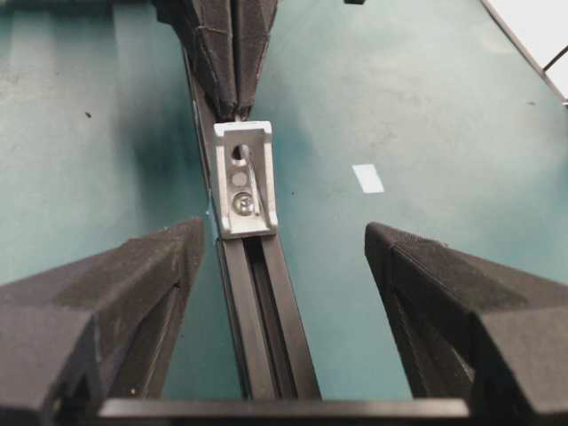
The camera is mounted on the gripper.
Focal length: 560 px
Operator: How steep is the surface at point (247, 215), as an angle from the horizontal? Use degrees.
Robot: 6
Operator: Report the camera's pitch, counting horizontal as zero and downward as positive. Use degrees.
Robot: 50
